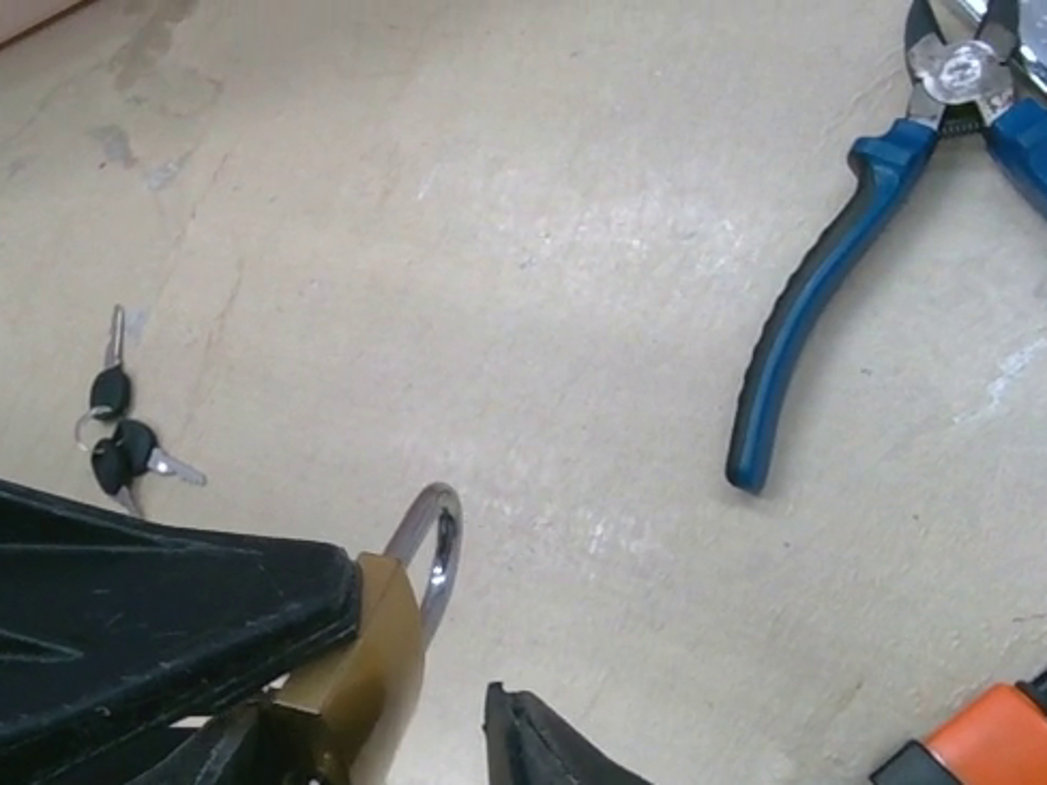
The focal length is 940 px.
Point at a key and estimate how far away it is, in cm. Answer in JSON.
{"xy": [108, 395], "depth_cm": 41.4}
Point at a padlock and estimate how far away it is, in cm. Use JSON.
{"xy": [1000, 766], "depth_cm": 22.6}
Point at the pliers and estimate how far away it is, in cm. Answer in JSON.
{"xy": [962, 97], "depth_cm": 25.2}
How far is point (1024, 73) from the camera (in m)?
0.252
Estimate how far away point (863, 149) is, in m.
0.258
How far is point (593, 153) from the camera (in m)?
0.322
